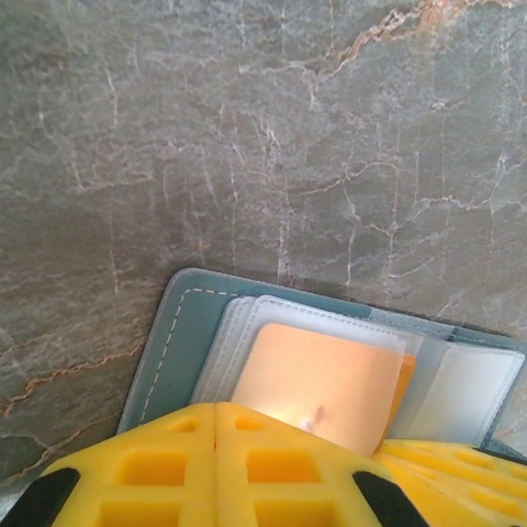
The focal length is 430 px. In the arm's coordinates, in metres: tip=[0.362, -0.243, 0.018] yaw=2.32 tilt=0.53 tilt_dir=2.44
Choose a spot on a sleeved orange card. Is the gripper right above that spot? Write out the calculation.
Sleeved orange card: pixel (323, 379)
Spot straight below the gripper: (200, 407)
Error right in the picture ≈ 0.030 m
Error up in the picture ≈ 0.002 m
Picture right, in the arm's axes = (cos(yaw), sin(yaw)) = (cos(2.32), sin(2.32)) = (-0.681, 0.732)
Picture up, in the arm's axes = (-sin(yaw), cos(yaw)) = (-0.732, -0.681)
Move = error right × picture right + error up × picture up = 0.030 × (-0.681, 0.732) + 0.002 × (-0.732, -0.681) = (-0.022, 0.021) m
New position = tip + move = (0.362, -0.243) + (-0.022, 0.021) = (0.340, -0.222) m
Length of the move = √((-0.022)² + 0.021²) = 0.030 m
Lined up (within 0.02 m)? 0.030 ≥ 0.02, so no
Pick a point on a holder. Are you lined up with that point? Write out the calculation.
Holder: pixel (174, 335)
Spot straight below the gripper: (200, 407)
Error right in the picture ≈ -0.006 m
Error up in the picture ≈ 0.022 m
Picture right, in the arm's axes = (cos(yaw), sin(yaw)) = (cos(2.32), sin(2.32)) = (-0.681, 0.732)
Picture up, in the arm's axes = (-sin(yaw), cos(yaw)) = (-0.732, -0.681)
Move = error right × picture right + error up × picture up = -0.006 × (-0.681, 0.732) + 0.022 × (-0.732, -0.681) = (-0.012, -0.019) m
New position = tip + move = (0.362, -0.243) + (-0.012, -0.019) = (0.350, -0.262) m
Length of the move = √((-0.012)² + (-0.019)²) = 0.022 m
Lined up (within 0.02 m)? 0.022 ≥ 0.02, so no
